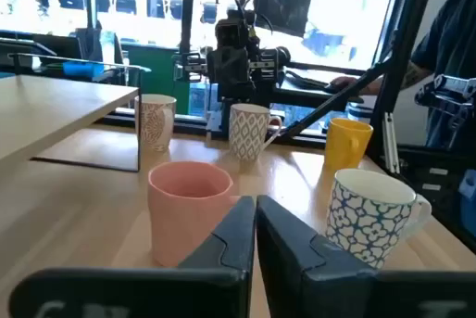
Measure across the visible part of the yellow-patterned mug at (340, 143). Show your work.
Actual size ≈ 7.6 cm
Endpoints: (327, 141), (365, 149)
Size in pixels = √((365 − 327)² + (149 − 141)²) = 39 px
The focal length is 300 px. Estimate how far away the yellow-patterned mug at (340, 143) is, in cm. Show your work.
Depth = focal length × actual size / size in pixels = 300 × 7.6 / 39 = 58.5 cm
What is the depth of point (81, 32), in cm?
213.1
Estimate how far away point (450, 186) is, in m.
0.769
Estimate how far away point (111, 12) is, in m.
2.740
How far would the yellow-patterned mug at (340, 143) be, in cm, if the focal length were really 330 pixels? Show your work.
Depth = focal length × actual size / size in pixels = 330 × 7.6 / 39 = 64.3 cm
